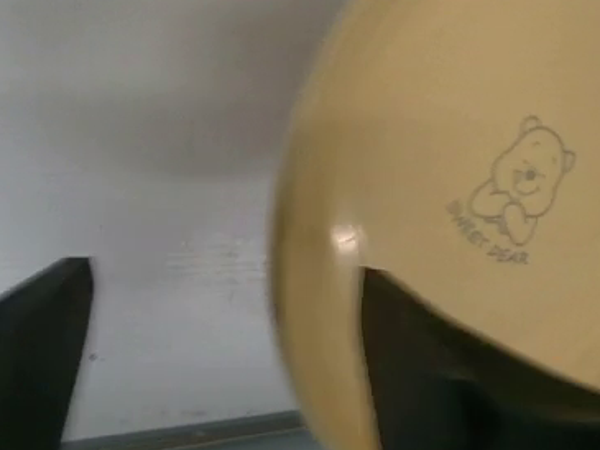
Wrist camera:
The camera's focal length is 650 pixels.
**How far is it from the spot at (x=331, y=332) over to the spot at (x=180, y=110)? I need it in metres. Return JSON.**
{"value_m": 0.147}

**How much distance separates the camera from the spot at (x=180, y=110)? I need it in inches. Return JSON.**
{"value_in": 11.2}

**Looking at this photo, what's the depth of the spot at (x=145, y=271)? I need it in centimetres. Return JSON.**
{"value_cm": 30.0}

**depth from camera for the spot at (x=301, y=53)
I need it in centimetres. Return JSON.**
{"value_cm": 30.2}

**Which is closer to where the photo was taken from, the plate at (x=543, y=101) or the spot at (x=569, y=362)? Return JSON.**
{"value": "plate at (x=543, y=101)"}

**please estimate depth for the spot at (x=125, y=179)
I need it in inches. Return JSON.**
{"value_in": 11.1}

